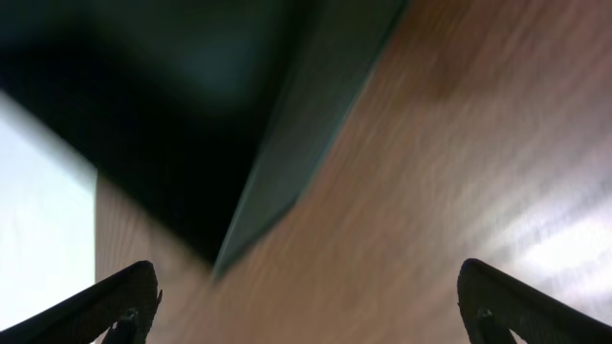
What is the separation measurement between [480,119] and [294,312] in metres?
0.194

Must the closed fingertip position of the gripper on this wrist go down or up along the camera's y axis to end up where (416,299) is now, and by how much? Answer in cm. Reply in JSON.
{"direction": "down", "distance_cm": 4.4}

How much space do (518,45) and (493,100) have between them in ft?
0.073

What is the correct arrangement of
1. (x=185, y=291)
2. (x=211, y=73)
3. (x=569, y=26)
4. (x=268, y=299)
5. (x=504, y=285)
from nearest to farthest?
(x=504, y=285) < (x=569, y=26) < (x=211, y=73) < (x=268, y=299) < (x=185, y=291)

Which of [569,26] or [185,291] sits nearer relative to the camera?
[569,26]

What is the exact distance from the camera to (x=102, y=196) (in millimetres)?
319

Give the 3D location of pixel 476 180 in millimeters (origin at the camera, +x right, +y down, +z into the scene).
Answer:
(82, 5, 146)

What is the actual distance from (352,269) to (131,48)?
0.700 feet

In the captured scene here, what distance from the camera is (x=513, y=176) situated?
0.138m

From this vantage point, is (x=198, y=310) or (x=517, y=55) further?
(x=198, y=310)

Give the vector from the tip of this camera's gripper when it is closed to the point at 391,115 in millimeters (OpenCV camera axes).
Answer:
(44, -62, 58)

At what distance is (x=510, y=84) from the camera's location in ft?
0.413

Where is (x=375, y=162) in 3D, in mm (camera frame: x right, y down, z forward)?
(39, -4, 166)

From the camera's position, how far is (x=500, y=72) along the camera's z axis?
12.6 cm

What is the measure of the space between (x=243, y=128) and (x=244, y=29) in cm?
5.8

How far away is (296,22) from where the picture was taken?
6.12 inches

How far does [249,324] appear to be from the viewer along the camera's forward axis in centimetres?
28.1

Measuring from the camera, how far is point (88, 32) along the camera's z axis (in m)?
0.226

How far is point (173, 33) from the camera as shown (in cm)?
19.4

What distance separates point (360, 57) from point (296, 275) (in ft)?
0.512

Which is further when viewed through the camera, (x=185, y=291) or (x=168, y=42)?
(x=185, y=291)

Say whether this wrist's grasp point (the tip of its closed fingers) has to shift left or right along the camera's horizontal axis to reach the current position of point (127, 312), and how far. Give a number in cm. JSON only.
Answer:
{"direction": "left", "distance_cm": 4.7}

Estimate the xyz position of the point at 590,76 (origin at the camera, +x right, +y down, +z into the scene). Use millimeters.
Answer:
(107, -35, 114)

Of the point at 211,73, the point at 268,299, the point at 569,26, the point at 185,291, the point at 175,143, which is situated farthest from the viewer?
the point at 185,291

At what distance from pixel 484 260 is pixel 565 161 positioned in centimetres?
6.1

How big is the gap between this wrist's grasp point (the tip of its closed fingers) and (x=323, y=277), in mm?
128

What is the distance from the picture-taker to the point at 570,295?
14.6 centimetres
